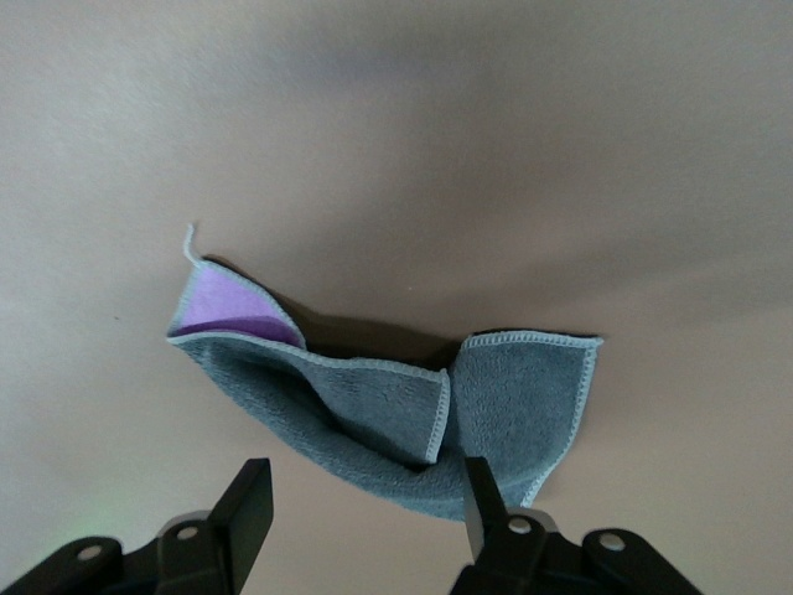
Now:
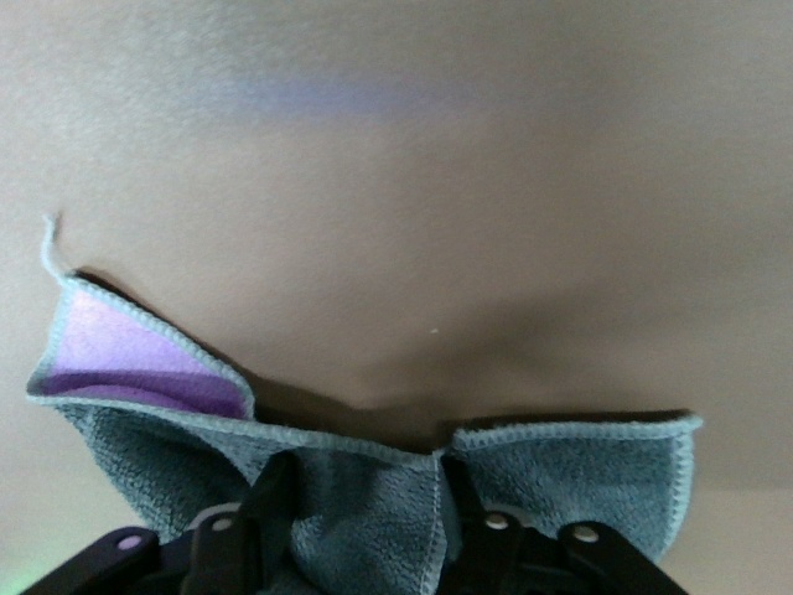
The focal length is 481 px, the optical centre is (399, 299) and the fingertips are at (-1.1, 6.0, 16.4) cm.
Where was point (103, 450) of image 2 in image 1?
[218, 370]
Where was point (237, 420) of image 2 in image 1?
[298, 349]
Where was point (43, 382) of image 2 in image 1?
[175, 332]
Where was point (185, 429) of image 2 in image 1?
[269, 352]
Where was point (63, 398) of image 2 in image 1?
[192, 338]
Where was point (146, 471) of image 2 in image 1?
[247, 380]
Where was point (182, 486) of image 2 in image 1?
[269, 387]
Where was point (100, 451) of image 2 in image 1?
[216, 371]
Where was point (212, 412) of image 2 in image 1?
[283, 341]
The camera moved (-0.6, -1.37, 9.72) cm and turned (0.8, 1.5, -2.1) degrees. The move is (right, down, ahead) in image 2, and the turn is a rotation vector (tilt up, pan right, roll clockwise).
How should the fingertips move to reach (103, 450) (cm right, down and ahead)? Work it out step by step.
Match in image 1: (218, 370)
Lens distortion: small
Corrected for the turn = (218, 370) rotated by (-0.8, -1.5, 2.1) degrees = (200, 371)
Disparity in x = 200 - 103 = 97 px
Pixels from centre = 200 - 399 = -199 px
Depth = (focal length × move right - pixels from centre × move ahead) / disparity = (481 × (-0.6) - (-199) × 9.72) / 97 = (-288.6 - (-1934.28)) / 97 = 1645.68 / 97 = 17.0 cm
Right of the camera = (x - centre x) × depth / focal length = (103 - 399) × 17.0 / 481 = -10.5 cm
Down from the camera = (y - centre y) × depth / focal length = (450 - 299) × 17.0 / 481 = 5.3 cm
From the fingertips = (right, down, depth) - fingertips = (-10.5, 5.3, 17.0) - (-1.1, 6.0, 16.4) = (-9.4, -0.7, 0.6) cm
Between the fingers? no
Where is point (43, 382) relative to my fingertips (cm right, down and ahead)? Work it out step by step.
Match in image 1: (175, 332)
Lens distortion: small
Corrected for the turn = (175, 332) rotated by (-0.8, -1.5, 2.1) degrees = (158, 331)
Disparity in x = 158 - 43 = 115 px
Pixels from centre = 158 - 399 = -241 px
Depth = (focal length × move right - pixels from centre × move ahead) / disparity = (481 × (-0.6) - (-241) × 9.72) / 115 = (-288.6 - (-2342.52)) / 115 = 2053.92 / 115 = 17.9 cm
Right of the camera = (x - centre x) × depth / focal length = (43 - 399) × 17.9 / 481 = -13.2 cm
Down from the camera = (y - centre y) × depth / focal length = (382 - 299) × 17.9 / 481 = 3.1 cm
From the fingertips = (right, down, depth) - fingertips = (-13.2, 3.1, 17.9) - (-1.1, 6.0, 16.4) = (-12.1, -2.9, 1.5) cm
Between the fingers? no
